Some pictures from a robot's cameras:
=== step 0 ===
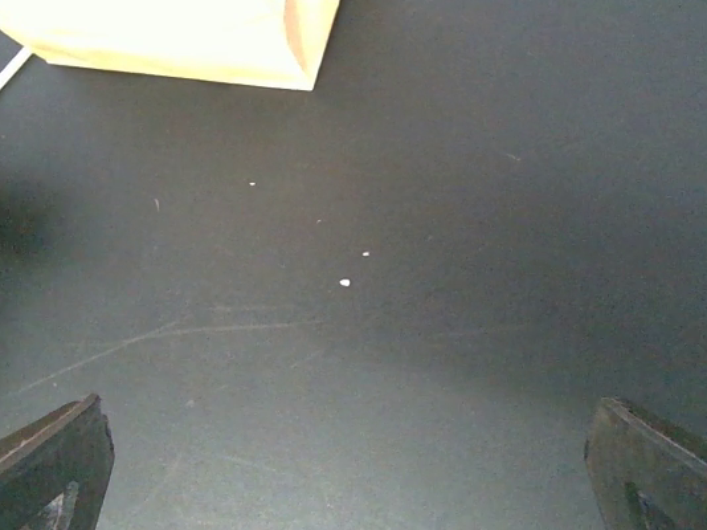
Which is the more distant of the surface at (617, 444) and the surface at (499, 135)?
the surface at (499, 135)
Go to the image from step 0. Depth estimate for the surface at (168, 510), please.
24.8 cm
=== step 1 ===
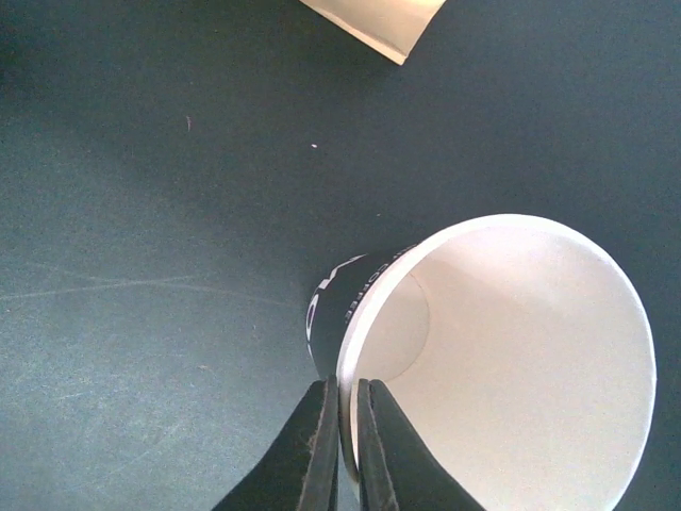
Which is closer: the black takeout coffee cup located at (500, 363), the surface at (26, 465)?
the black takeout coffee cup located at (500, 363)
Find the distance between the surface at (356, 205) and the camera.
20.8 cm
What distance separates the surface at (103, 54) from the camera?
19.2 cm
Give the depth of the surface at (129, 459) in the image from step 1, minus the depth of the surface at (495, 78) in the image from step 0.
-7.5 cm
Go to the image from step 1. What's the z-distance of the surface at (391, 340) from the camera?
19.0 cm
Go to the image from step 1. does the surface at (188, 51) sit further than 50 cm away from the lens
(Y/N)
N
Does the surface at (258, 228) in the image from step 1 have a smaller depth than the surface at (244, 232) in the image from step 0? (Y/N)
Y
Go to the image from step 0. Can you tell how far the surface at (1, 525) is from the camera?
6.7 cm
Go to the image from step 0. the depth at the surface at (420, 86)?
27.3 cm
